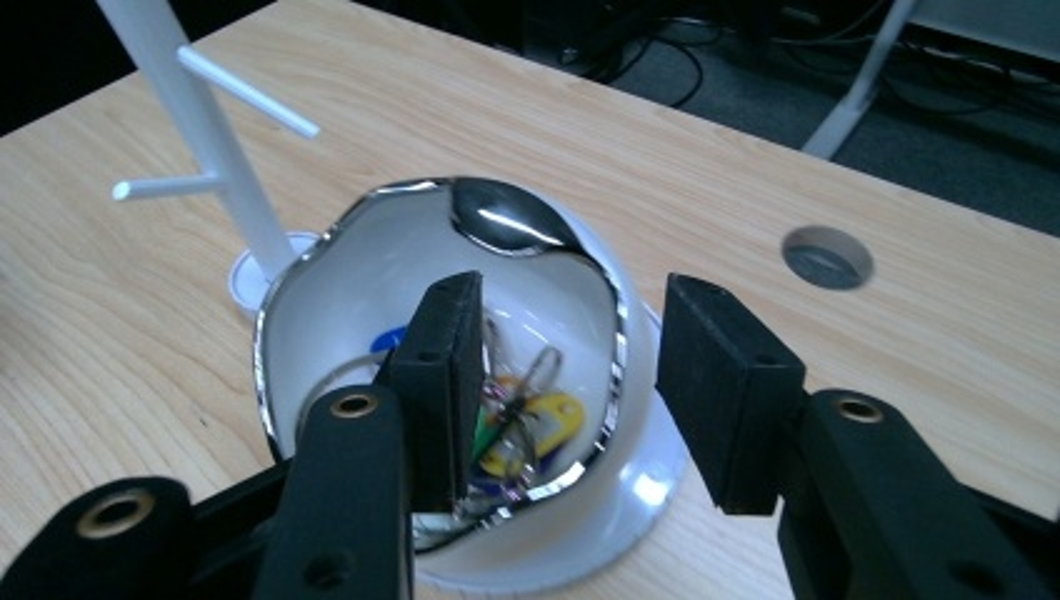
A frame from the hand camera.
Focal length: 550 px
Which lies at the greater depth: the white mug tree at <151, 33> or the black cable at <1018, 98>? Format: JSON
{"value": "black cable"}
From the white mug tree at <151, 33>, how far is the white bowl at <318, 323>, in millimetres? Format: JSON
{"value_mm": 116}
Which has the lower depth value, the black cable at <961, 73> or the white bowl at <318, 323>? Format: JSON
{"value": "white bowl"}
